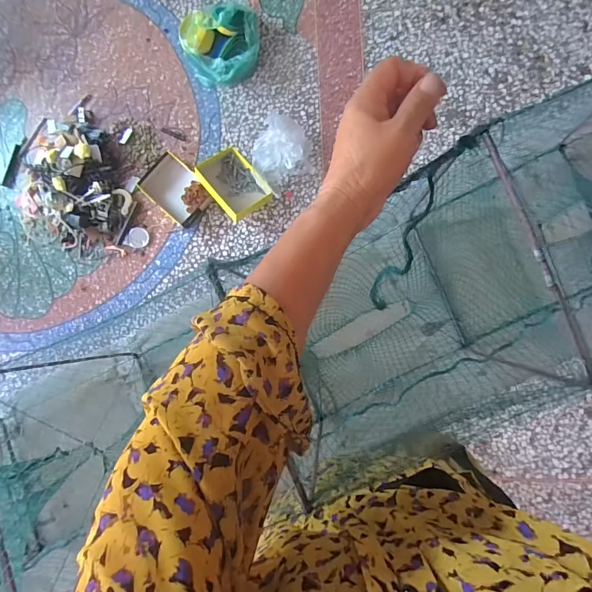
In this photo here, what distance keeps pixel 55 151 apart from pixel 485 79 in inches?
56.62

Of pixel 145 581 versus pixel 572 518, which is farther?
pixel 572 518

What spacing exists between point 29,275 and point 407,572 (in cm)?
152.5

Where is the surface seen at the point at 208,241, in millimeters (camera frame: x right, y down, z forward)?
(-296, -185, 1304)

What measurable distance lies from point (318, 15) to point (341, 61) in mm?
189

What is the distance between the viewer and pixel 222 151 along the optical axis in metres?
1.31

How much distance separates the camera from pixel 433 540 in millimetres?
238

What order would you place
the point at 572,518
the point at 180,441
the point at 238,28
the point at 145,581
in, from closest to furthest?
the point at 145,581 < the point at 180,441 < the point at 572,518 < the point at 238,28

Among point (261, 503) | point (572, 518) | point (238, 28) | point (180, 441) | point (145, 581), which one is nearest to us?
point (145, 581)

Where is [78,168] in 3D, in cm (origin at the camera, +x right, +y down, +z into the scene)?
(-72.4, -42.6, 128.9)

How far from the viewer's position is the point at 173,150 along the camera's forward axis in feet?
4.38

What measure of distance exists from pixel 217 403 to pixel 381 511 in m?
0.16

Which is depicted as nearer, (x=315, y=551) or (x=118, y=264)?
(x=315, y=551)

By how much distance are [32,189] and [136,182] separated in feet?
1.28

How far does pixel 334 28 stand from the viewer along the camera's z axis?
4.228 ft

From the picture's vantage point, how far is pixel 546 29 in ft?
3.97

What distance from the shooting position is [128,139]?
4.461ft

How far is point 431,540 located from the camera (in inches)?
9.38

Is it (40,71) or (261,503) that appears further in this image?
(40,71)

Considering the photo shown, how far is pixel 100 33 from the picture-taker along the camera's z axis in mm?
1425

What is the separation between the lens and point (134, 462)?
0.20 metres

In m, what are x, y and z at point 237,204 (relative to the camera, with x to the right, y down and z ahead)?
(-0.189, -0.297, 1.252)

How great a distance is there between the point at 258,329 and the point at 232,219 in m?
1.08
